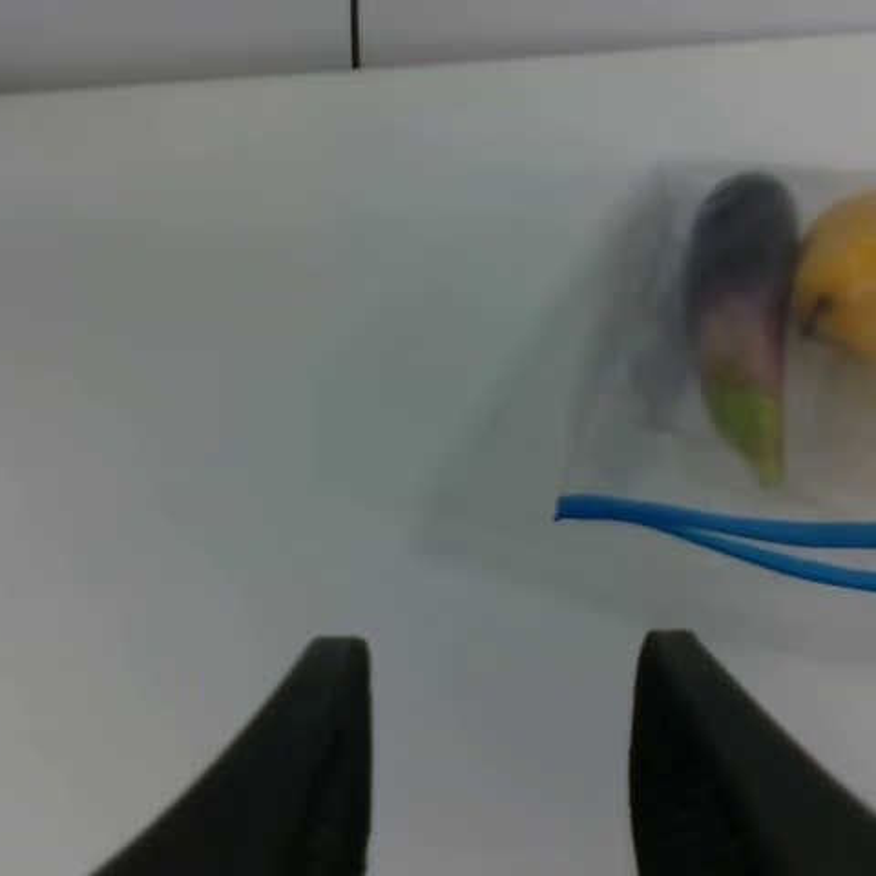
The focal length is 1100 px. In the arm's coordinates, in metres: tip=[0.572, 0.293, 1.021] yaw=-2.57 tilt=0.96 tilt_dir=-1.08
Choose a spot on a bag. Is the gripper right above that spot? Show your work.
Bag: at (822, 382)
Spot straight below the gripper: below the image
Error right in the image ≈ 0.148 m
Error up in the image ≈ 0.193 m
Image right, in the arm's axes = (cos(yaw), sin(yaw)) = (cos(-2.57), sin(-2.57)) = (-0.841, -0.541)
Image up, in the arm's axes = (-sin(yaw), cos(yaw)) = (0.541, -0.841)
Move = error right × image right + error up × image up = 0.148 × (-0.841, -0.541) + 0.193 × (0.541, -0.841) = (-0.020, -0.242) m
Target = tip + move = (0.572, 0.293) + (-0.020, -0.242) = (0.552, 0.051) m
Length of the move = √((-0.020)² + (-0.242)²) = 0.243 m
Lined up (within 0.02 m)? 0.243 ≥ 0.02, so no
